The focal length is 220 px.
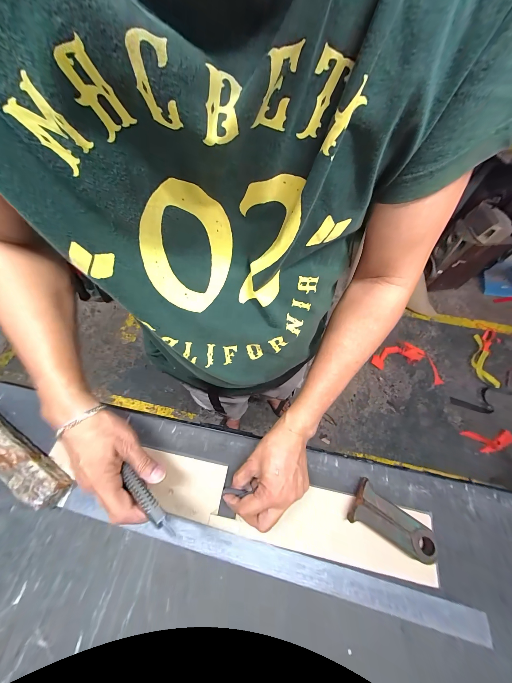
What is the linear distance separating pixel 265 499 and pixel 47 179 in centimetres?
35.6

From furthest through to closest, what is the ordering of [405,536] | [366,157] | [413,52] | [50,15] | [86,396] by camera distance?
1. [405,536]
2. [86,396]
3. [366,157]
4. [413,52]
5. [50,15]

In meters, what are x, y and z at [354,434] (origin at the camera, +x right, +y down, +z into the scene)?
(0.526, 0.498, 1.180)

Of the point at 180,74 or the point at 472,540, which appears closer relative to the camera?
the point at 180,74

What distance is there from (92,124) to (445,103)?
216 mm

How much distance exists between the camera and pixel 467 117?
15.3 cm

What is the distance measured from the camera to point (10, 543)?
0.30 metres

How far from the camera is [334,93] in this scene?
0.410ft

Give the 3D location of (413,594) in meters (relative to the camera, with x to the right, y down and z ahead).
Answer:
(0.200, 0.322, 0.282)

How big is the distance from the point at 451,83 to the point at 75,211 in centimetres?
25.8

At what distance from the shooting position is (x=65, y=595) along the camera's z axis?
27.9 cm

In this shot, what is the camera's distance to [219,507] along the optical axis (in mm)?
316

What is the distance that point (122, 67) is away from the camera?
0.10m

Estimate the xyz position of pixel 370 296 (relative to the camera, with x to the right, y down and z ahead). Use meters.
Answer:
(0.146, -0.057, 0.282)

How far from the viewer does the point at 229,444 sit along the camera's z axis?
35.7 centimetres

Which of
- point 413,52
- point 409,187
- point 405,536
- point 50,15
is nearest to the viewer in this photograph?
point 50,15

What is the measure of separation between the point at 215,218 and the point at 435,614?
523 millimetres

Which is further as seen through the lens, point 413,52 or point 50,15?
point 413,52

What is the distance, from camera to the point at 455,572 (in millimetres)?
291

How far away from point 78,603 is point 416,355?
5.722ft

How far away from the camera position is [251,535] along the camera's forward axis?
306 millimetres

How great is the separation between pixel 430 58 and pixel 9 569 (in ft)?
2.08
